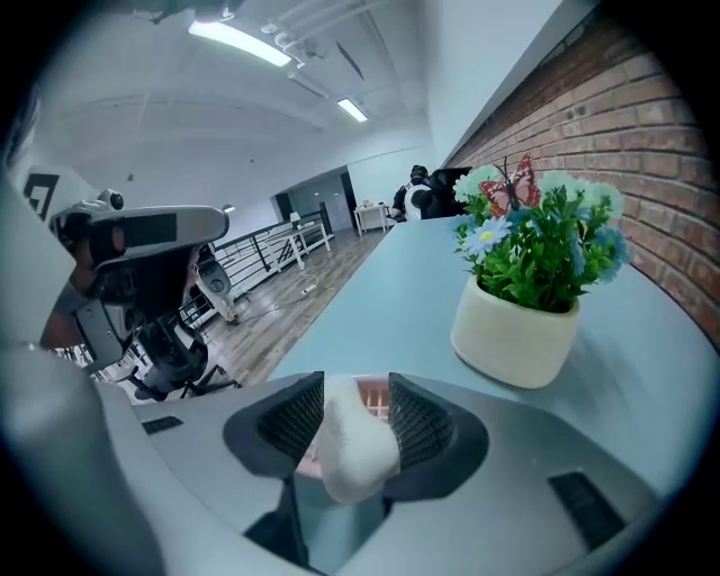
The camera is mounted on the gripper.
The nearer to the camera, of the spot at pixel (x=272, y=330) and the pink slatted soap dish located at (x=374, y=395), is the pink slatted soap dish located at (x=374, y=395).
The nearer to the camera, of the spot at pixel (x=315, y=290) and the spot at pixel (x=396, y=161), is the spot at pixel (x=315, y=290).
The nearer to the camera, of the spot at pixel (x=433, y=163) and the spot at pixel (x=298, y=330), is the spot at pixel (x=298, y=330).
